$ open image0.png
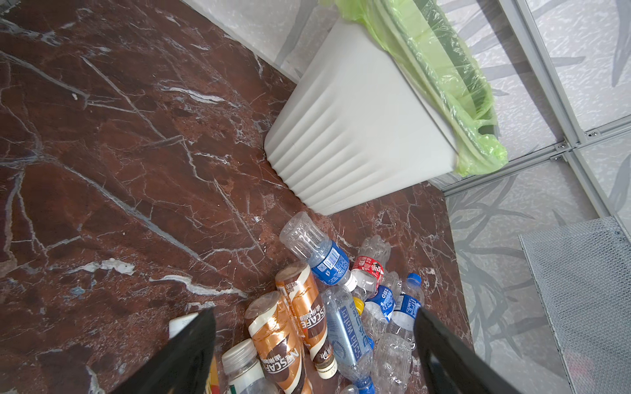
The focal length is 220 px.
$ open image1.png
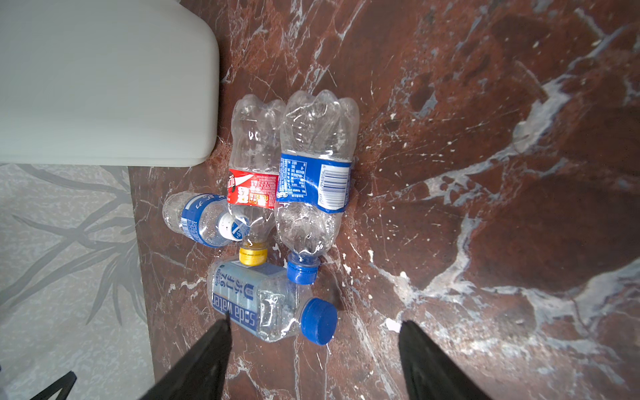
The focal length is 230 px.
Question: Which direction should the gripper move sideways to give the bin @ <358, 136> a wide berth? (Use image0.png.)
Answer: left

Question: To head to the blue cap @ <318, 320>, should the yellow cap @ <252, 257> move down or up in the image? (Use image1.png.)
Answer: down

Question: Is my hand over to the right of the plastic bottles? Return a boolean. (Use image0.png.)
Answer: true

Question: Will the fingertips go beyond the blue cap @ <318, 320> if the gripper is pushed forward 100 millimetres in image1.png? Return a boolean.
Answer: true

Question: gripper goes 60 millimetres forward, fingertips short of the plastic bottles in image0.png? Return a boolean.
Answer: true

